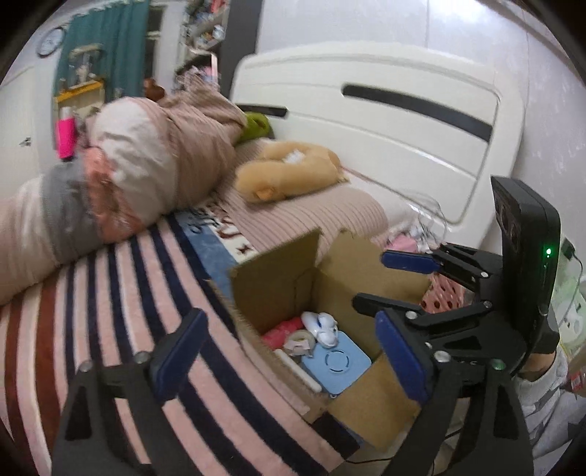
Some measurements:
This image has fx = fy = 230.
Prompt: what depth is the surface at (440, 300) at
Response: 40.4 centimeters, roughly.

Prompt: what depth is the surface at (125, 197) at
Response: 42.5 centimeters, roughly.

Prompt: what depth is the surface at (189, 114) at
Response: 49.5 centimeters, roughly.

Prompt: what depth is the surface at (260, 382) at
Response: 27.8 centimeters, roughly.

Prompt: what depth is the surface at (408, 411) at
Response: 14.8 centimeters, roughly.

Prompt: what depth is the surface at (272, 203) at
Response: 54.4 centimeters, roughly.

